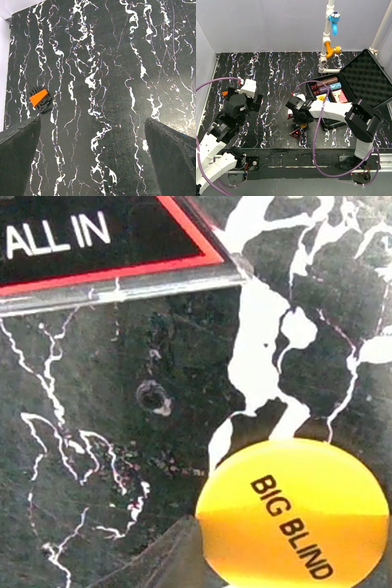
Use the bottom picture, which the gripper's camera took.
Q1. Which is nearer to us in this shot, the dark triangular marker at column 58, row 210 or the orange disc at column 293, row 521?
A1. The dark triangular marker

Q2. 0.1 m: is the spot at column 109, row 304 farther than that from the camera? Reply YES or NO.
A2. YES

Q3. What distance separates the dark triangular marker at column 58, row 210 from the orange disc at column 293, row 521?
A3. 0.08 m

